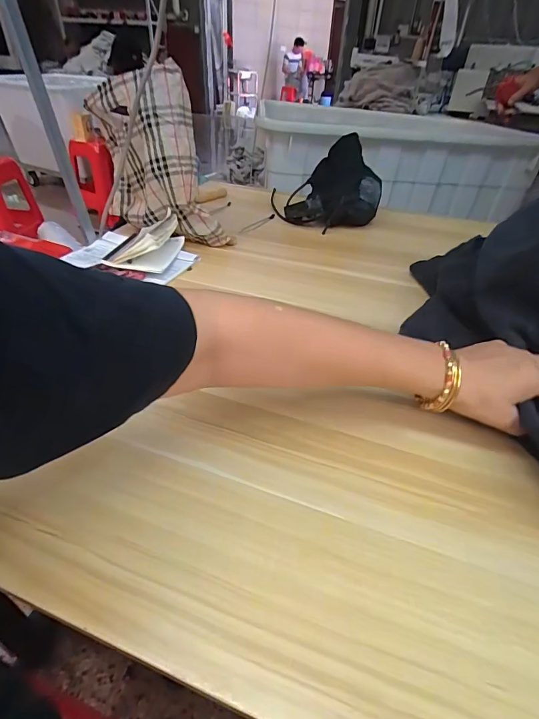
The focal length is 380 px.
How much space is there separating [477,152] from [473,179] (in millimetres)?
77

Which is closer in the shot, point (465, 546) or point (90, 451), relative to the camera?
point (465, 546)

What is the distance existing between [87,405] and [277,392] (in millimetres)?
227

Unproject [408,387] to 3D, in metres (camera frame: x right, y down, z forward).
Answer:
(0.127, 0.025, 0.346)

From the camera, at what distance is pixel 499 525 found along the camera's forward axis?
31.3cm

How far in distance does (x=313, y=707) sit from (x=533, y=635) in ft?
0.509

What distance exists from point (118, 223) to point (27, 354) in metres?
0.642

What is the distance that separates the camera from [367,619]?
0.849 ft

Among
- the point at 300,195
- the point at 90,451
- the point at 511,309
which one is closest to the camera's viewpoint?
the point at 90,451

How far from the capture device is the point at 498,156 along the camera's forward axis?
1.130m

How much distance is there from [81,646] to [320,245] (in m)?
0.979

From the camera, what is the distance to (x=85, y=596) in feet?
0.859

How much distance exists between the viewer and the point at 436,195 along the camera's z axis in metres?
1.204

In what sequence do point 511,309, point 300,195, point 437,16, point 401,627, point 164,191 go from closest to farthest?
point 401,627, point 511,309, point 164,191, point 300,195, point 437,16

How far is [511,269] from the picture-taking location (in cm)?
40.5

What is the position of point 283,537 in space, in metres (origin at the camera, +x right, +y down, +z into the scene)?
(0.011, 0.142, 0.301)

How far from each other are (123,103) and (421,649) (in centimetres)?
77.5

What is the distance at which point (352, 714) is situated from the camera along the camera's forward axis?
0.220m

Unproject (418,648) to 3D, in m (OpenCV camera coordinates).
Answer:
(0.097, 0.189, 0.247)

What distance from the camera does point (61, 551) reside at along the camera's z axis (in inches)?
11.20

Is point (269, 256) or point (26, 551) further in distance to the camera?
point (269, 256)

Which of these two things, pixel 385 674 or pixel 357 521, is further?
pixel 357 521

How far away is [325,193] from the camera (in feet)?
2.620
